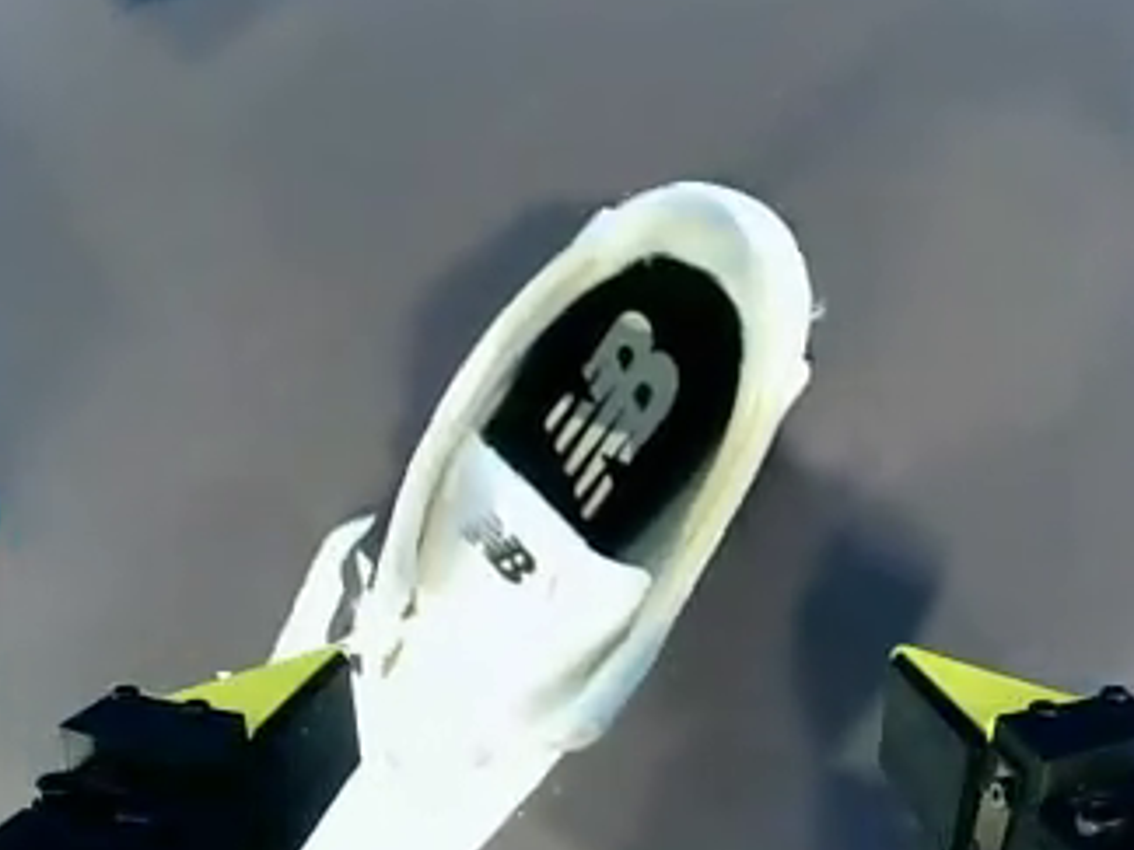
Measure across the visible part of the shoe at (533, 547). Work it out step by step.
Real size ≈ 7.5 cm
Endpoints: (412, 458), (662, 643)
Size in the image = √((662 - 412)² + (643 - 458)²) = 311 px
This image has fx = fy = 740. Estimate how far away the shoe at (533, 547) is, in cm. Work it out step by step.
Depth = focal length × real size / size in the image = 740 × 7.5 / 311 = 17.8 cm
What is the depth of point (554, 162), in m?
0.263
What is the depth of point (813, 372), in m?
0.263
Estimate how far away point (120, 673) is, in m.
0.267
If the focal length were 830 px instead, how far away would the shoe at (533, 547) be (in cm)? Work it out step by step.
Depth = focal length × real size / size in the image = 830 × 7.5 / 311 = 20.0 cm
